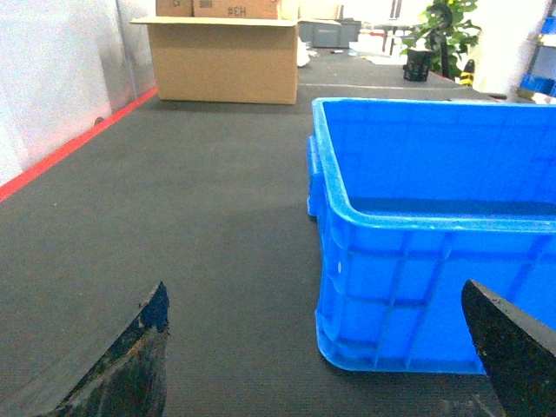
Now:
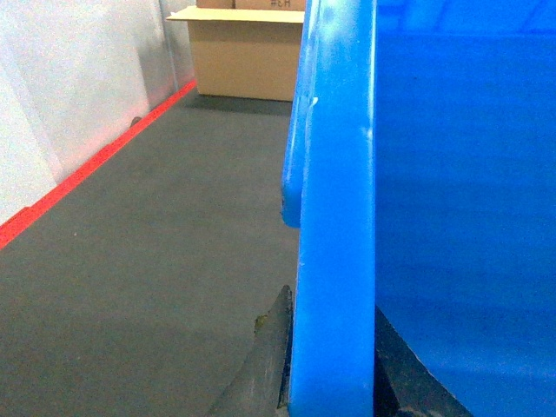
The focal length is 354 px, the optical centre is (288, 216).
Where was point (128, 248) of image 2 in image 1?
[113, 211]
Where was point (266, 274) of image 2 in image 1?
[254, 220]
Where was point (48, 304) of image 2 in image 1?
[38, 257]
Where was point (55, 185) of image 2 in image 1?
[22, 171]
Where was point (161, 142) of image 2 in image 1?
[129, 135]
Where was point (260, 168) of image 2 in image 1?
[231, 150]
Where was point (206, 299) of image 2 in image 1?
[201, 240]
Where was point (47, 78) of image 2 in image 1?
[13, 65]
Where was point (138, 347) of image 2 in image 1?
[141, 279]
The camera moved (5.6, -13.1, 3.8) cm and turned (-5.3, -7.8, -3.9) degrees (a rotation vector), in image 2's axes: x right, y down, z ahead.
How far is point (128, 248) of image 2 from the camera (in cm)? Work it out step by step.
Match in image 1: (113, 211)
Lens distortion: small
With the camera's turn undone = (113, 211) rotated by (5.3, 7.8, 3.9) degrees = (170, 169)
Parallax in y = 169 − 248 = -79 px
Pixels from centre = 169 − 216 = -47 px
Depth = (focal length × move down − pixels from centre × move ahead) / parallax = (354 × (-13.1) − (-47) × 3.8) / (-79) = (-4637.4 − (-178.6)) / (-79) = -4458.8 / (-79) = 56.4 cm
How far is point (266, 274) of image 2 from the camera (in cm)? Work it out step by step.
Match in image 1: (254, 220)
Lens distortion: small
With the camera's turn undone = (254, 220) rotated by (5.3, 7.8, 3.9) degrees = (303, 187)
Parallax in y = 187 − 274 = -87 px
Pixels from centre = 187 − 216 = -29 px
Depth = (focal length × move down − pixels from centre × move ahead) / parallax = (354 × (-13.1) − (-29) × 3.8) / (-87) = (-4637.4 − (-110.2)) / (-87) = -4527.2 / (-87) = 52.0 cm
